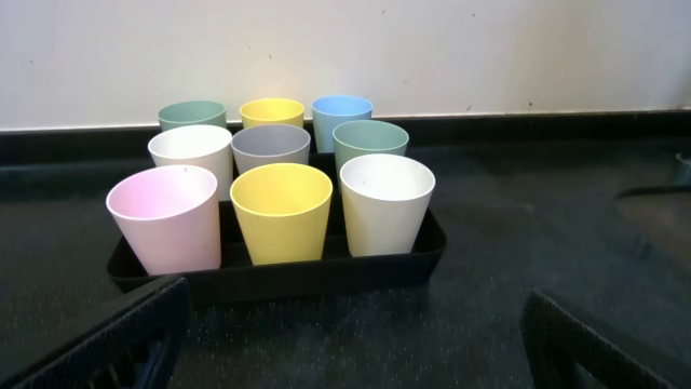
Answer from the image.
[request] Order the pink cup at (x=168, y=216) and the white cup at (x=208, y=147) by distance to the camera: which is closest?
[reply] the pink cup
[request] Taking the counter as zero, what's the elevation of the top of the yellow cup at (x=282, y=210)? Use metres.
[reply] ~0.089m
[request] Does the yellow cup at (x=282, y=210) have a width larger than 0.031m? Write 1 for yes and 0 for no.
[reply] 1
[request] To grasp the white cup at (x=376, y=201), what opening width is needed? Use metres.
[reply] ~0.065m
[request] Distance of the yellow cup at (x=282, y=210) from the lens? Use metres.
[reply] ~0.305m
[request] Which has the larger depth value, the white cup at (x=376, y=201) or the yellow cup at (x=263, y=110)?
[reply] the yellow cup
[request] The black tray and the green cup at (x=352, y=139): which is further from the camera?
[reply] the green cup
